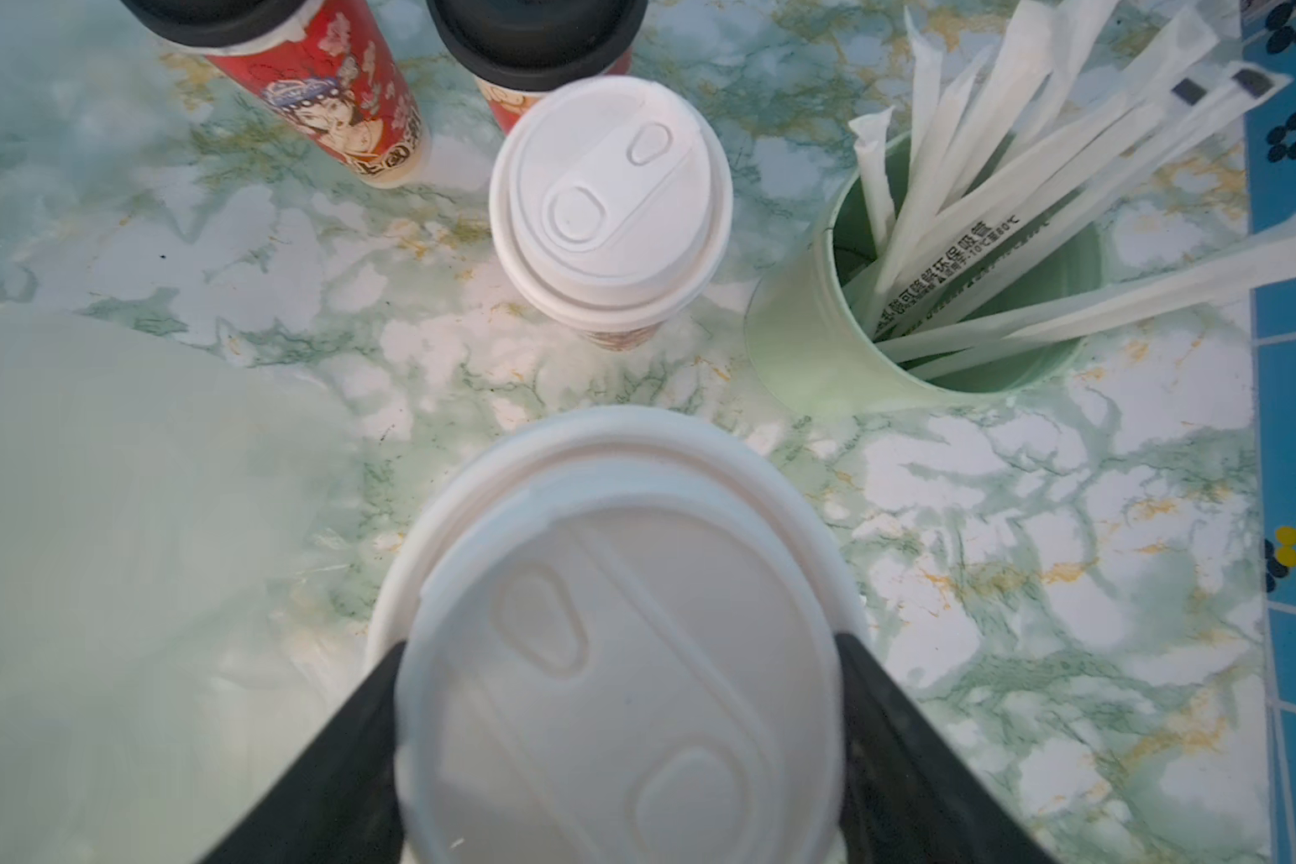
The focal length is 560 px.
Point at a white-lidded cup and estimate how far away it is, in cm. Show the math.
Location: (611, 178)
Opposite edges: (520, 291), (703, 118)
Size in pixels = √((703 − 520)² + (291 − 118)²) = 252 px
Actual size ≈ 8.5 cm
Depth = focal length × actual size / size in pixels = 560 × 8.5 / 252 = 18.9 cm
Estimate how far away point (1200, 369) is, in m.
0.365
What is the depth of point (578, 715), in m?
0.083
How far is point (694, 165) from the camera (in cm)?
19.6
